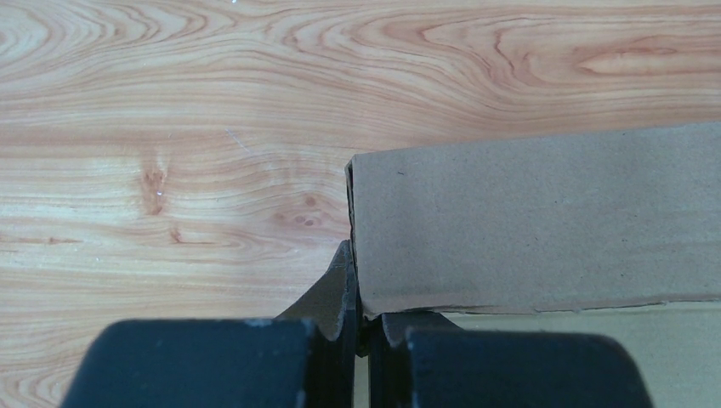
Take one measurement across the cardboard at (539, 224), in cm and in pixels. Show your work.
Real size: about 4.5 cm
Opposite edges: (533, 138), (545, 311)
Apparent size = sqrt((545 - 533)^2 + (311 - 138)^2) = 173 px
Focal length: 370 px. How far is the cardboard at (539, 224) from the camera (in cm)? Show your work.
Depth = focal length * real size / apparent size = 370 * 4.5 / 173 = 9.6 cm
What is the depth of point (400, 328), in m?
0.070
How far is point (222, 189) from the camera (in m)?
0.202
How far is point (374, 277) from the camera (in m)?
0.093
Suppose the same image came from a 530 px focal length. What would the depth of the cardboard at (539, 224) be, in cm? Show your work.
Depth = focal length * real size / apparent size = 530 * 4.5 / 173 = 13.8 cm
